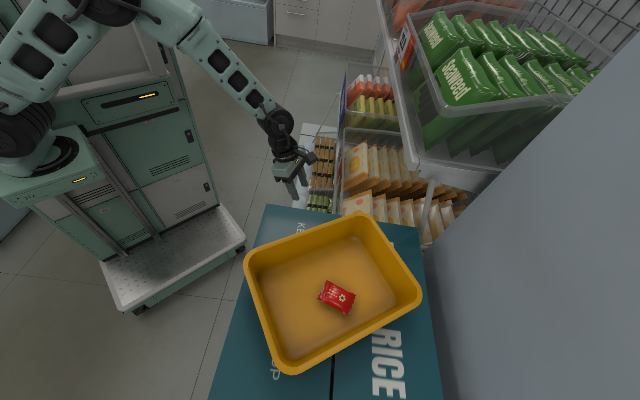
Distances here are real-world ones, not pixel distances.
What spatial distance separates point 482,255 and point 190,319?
1.254 metres

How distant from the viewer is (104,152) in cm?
82.1

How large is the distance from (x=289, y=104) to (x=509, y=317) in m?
2.321

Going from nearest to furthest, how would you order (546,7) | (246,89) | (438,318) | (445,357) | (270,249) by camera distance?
(270,249), (445,357), (438,318), (246,89), (546,7)

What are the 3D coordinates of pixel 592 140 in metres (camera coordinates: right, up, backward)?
(0.249, 0.054, -0.233)

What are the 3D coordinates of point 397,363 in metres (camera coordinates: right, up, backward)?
(0.102, -0.215, -0.335)

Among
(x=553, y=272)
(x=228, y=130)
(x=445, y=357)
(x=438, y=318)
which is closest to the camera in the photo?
(x=553, y=272)

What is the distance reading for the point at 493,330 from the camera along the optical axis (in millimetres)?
316

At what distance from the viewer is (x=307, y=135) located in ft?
6.382

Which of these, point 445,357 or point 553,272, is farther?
point 445,357

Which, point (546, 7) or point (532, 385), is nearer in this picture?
point (532, 385)

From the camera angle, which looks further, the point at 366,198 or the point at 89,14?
the point at 366,198

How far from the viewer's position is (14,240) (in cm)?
129.4

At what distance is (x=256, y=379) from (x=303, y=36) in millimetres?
3297

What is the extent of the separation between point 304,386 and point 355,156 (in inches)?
24.74

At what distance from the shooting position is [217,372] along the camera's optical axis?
1.005 feet

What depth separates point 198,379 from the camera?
1.047 metres

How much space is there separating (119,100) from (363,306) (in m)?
0.814

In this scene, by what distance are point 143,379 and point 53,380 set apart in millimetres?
327

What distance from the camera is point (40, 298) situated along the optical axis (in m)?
1.153

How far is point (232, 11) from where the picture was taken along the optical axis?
9.005 ft

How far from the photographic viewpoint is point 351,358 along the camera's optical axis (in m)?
0.332

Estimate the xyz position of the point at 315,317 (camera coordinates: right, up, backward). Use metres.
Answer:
(-0.006, -0.163, -0.355)
